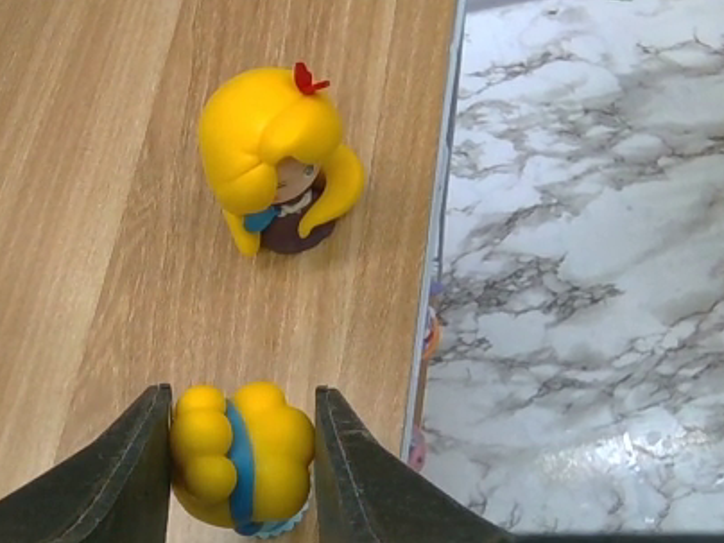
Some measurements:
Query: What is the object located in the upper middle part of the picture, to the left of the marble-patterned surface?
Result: It is a toy figurine with long yellow hair and a red bow.
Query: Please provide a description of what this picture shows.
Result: A gripper with dark jaws is positioned around a yellow and blue figurine on a wood-grain surface, with another yellow-haired figurine nearby and a white and grey marble-patterned surface to the right.
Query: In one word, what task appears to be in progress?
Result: Grasping
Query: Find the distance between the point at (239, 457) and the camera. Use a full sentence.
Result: The range from the camera to the point at (239, 457) is 13.6cm.
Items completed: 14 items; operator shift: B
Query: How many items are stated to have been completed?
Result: The stated number of completed items is 14.
